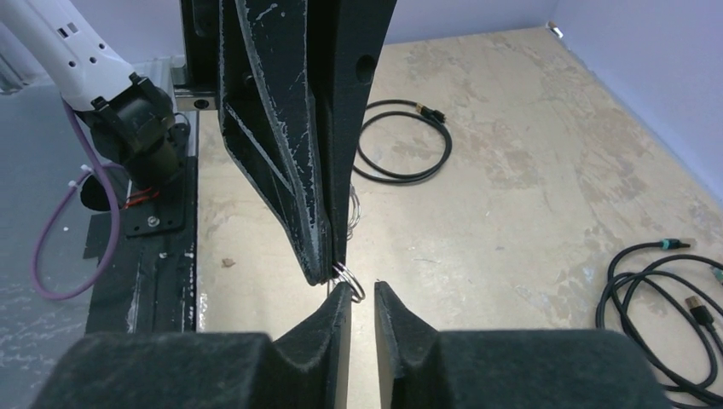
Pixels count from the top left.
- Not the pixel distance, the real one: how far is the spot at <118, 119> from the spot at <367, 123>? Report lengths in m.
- roughly 0.336 m
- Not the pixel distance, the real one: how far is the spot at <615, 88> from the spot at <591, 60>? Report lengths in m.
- roughly 0.085 m
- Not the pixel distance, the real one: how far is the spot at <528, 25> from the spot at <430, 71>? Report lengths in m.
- roughly 0.307 m
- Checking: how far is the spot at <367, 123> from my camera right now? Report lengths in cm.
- roughly 59.3 cm
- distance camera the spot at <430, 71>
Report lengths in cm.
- roughly 68.2 cm
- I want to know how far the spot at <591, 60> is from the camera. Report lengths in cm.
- roughly 71.1 cm
